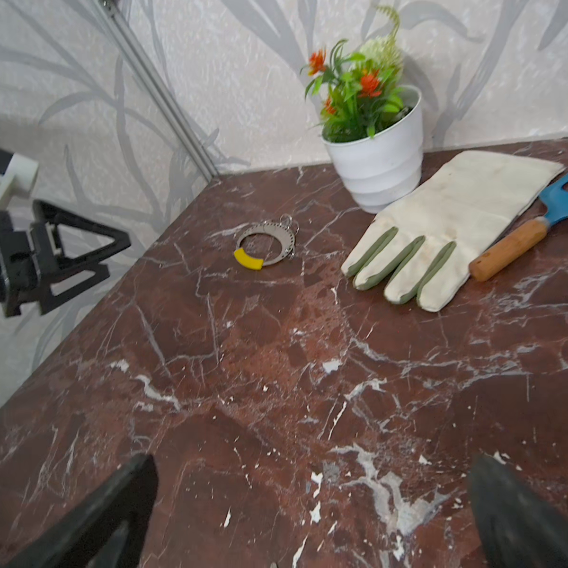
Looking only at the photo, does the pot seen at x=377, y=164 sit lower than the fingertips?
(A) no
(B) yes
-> (A) no
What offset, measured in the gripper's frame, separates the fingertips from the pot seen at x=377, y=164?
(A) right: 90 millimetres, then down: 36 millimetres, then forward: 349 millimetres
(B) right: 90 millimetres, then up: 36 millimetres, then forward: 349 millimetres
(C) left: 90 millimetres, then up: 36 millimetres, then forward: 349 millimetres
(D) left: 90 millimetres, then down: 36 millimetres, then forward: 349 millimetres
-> (B) right: 90 millimetres, then up: 36 millimetres, then forward: 349 millimetres
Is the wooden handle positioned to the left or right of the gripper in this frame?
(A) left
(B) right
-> (B) right
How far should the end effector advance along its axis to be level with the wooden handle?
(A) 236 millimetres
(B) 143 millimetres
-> (A) 236 millimetres
